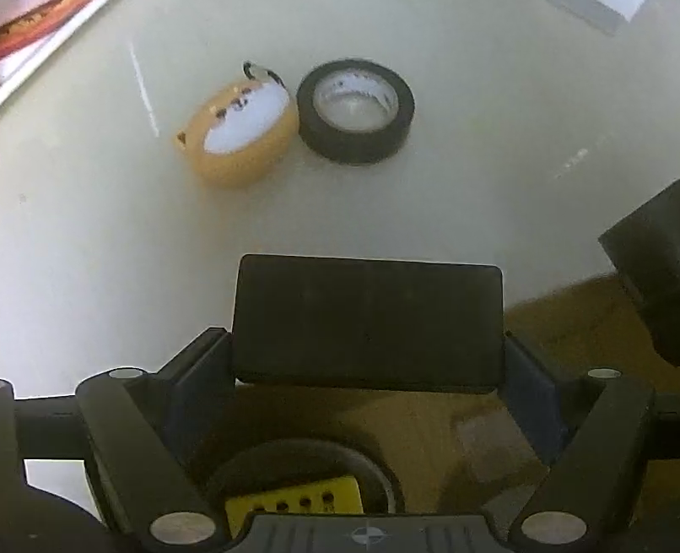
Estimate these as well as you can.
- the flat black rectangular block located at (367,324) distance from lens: 15 cm
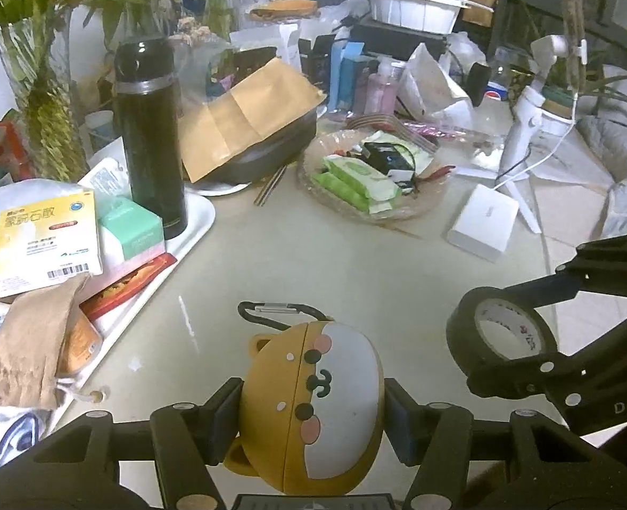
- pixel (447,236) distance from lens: 52 cm
